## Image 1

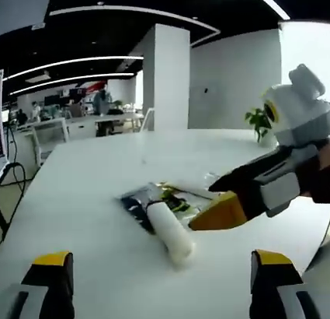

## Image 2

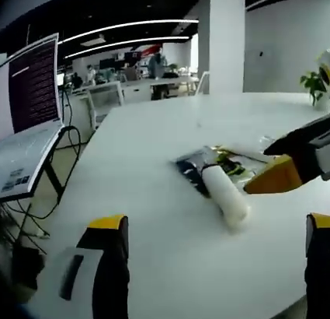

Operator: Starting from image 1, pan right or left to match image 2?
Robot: left
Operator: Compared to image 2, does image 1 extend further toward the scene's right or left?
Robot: right
